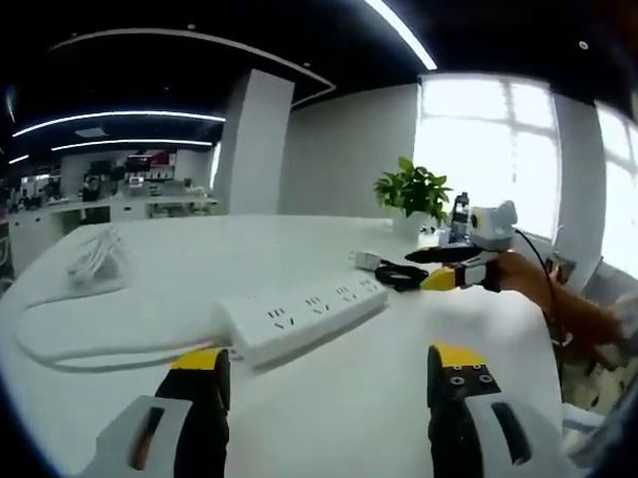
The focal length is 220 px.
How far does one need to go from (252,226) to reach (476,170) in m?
2.278

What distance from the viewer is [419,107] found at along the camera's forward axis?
213.2cm

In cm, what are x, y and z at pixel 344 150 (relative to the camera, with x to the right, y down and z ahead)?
(34.0, -121.0, 286.9)

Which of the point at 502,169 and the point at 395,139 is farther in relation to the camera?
the point at 395,139

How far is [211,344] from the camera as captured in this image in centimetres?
15.8

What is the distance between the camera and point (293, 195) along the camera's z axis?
356.8cm

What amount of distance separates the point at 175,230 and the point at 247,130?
9.002 ft

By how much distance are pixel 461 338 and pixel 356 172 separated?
277.1cm

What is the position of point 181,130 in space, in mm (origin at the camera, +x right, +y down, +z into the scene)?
(-2955, -2352, 3696)

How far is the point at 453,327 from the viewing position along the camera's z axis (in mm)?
224

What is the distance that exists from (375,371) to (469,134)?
261.0cm

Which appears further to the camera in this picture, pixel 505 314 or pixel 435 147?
pixel 435 147

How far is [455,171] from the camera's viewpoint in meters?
1.998

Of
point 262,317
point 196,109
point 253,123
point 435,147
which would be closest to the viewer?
point 262,317

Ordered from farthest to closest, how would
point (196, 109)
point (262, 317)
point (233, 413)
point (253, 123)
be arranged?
point (196, 109)
point (253, 123)
point (262, 317)
point (233, 413)

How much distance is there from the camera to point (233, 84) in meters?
2.811

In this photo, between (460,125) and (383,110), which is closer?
(460,125)

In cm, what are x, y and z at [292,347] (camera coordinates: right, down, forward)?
(-2.2, 9.0, 17.0)

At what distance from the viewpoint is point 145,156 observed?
10.963 ft

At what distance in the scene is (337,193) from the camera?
9.817 feet

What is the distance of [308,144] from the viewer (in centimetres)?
329.2

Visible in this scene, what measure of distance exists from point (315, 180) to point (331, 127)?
2.741ft

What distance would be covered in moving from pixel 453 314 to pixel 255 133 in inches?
127.56
